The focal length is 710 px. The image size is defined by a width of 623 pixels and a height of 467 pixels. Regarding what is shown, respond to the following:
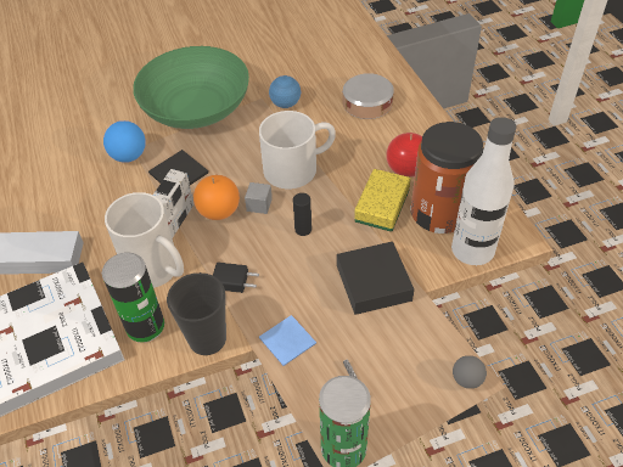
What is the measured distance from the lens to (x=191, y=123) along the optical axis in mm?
1135

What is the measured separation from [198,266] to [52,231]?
0.734 ft

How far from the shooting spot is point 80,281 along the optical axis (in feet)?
3.168

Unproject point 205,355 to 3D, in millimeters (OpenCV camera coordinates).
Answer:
(-139, 159, 919)

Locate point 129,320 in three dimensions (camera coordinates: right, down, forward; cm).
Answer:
(-23.0, 11.0, 88.8)

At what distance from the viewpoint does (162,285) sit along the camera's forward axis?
0.992 meters

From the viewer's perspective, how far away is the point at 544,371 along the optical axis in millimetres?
1902

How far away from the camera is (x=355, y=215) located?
3.422ft

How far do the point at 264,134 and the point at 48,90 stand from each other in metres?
0.462

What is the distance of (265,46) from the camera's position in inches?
52.64

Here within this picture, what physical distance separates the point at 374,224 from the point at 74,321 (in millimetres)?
441

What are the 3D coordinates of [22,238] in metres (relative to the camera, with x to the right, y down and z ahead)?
(-0.422, 0.008, 1.016)

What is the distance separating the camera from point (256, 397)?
6.136ft

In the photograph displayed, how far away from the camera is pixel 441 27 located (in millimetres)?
2340

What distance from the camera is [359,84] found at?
120.3 centimetres

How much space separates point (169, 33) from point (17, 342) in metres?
0.718
